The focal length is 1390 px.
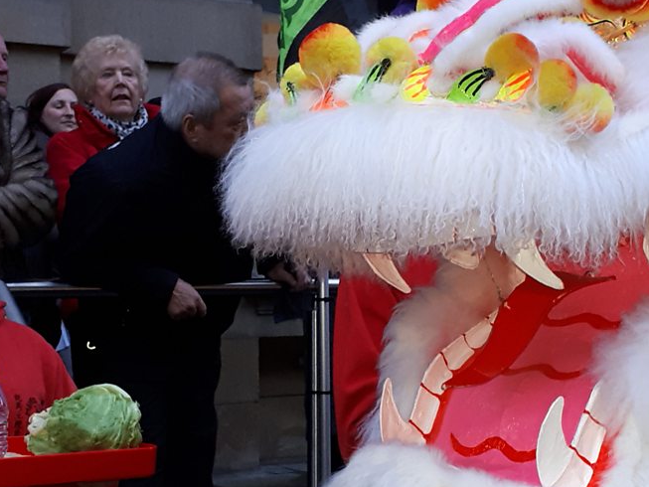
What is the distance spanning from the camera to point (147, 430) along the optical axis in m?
4.57

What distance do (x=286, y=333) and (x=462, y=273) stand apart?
4.88m

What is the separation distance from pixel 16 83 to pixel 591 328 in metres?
4.70

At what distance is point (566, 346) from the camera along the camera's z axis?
2450mm

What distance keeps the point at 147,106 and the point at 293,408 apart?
2434 mm

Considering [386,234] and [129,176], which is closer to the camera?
[386,234]

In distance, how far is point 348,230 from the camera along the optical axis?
2.17m

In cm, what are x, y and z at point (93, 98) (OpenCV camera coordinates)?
(-86, -54, 529)

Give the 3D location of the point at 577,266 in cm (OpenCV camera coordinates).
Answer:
(45, 4, 242)

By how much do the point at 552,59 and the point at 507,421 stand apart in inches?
25.3

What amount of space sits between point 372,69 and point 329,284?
2238 millimetres

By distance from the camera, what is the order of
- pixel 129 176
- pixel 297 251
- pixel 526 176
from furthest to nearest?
pixel 129 176 → pixel 297 251 → pixel 526 176

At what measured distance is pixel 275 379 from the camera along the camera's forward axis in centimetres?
758

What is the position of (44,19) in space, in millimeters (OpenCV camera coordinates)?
(-1318, -1058, 6649)

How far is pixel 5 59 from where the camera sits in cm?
545

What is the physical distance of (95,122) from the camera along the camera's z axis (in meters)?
5.20

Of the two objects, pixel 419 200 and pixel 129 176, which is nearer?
pixel 419 200

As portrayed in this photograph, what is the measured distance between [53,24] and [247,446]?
93.5 inches

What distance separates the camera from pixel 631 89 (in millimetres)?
2301

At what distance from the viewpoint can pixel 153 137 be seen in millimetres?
4645

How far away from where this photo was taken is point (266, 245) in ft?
7.74

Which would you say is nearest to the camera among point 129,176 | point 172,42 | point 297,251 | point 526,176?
point 526,176

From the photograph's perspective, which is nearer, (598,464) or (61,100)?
(598,464)
